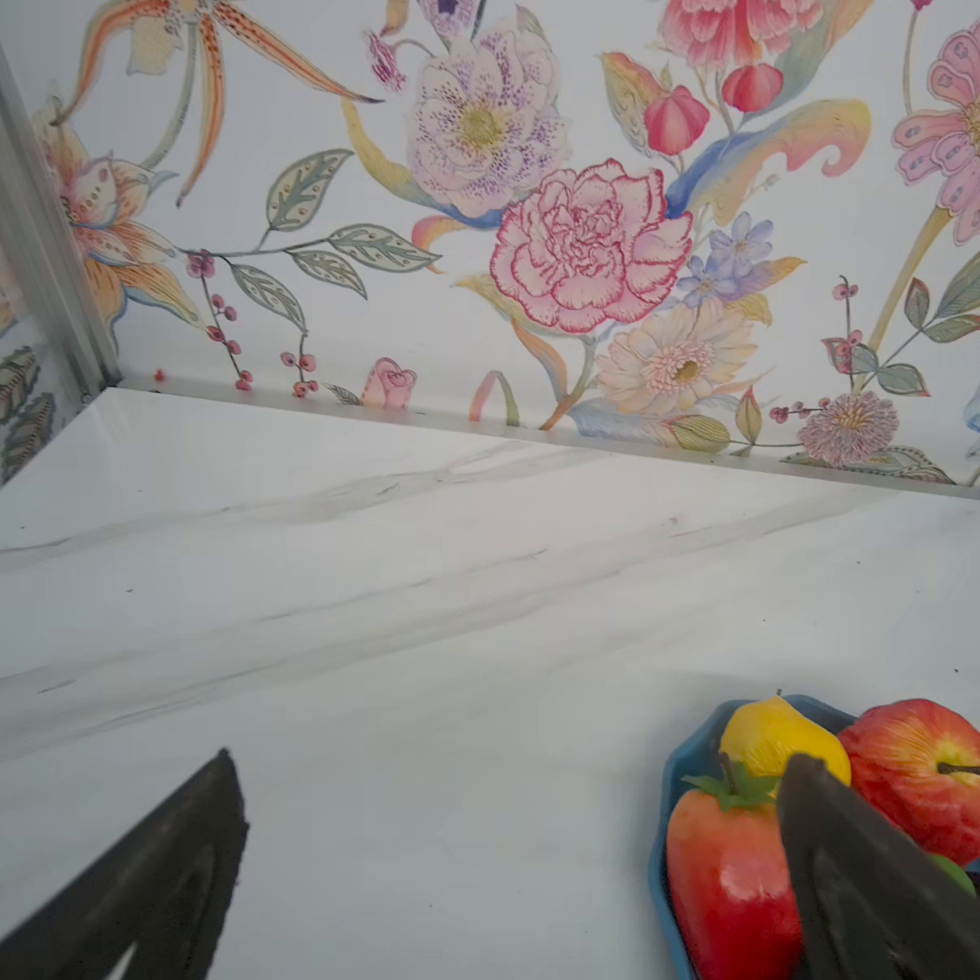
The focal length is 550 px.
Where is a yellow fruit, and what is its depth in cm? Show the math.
Pixel: (768, 729)
Opposite edges: (770, 777), (810, 721)
Span in pixels = sqrt((810 - 770)^2 + (777 - 721)^2) = 69 px
Actual span ≈ 3.5 cm
Distance = focal length * actual span / span in pixels = 550 * 3.5 / 69 = 27.9 cm
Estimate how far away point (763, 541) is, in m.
0.45
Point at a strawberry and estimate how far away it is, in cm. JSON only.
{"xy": [736, 910], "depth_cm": 21.5}
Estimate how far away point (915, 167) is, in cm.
39.9
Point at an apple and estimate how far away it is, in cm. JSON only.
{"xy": [932, 773], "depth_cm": 24.4}
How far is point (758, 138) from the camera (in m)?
0.39
